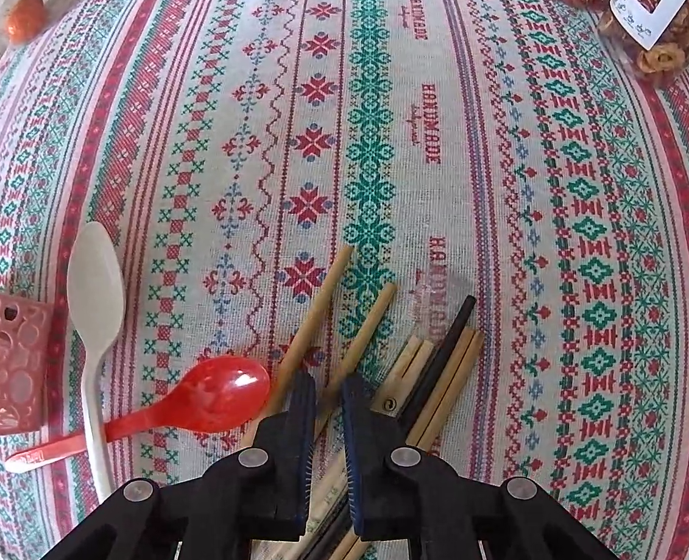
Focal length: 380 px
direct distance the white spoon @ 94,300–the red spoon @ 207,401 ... 67 mm
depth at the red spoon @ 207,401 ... 123 mm
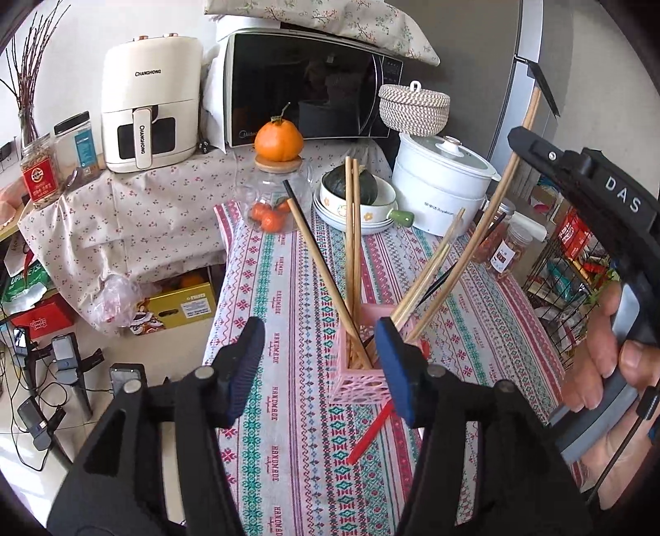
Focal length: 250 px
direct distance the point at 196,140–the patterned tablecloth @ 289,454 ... 604 mm
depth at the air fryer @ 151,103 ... 337 mm
